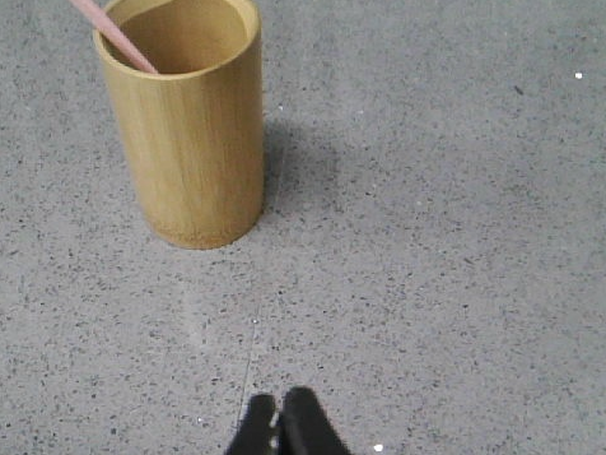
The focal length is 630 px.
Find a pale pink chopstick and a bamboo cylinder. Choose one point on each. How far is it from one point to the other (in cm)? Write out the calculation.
Pale pink chopstick: at (102, 23), depth ≈ 29.6 cm
Bamboo cylinder: at (187, 117), depth ≈ 30.0 cm
Difference across the image ≈ 5.8 cm
Depth difference = 30.0 - 29.6 = 0.4 cm
Total distance = √(difference across the image² + depth difference²) = √(5.8² + 0.4²) = 5.8 cm
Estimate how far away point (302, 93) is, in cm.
47.2
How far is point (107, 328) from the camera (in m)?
0.352
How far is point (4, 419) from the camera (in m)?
0.321
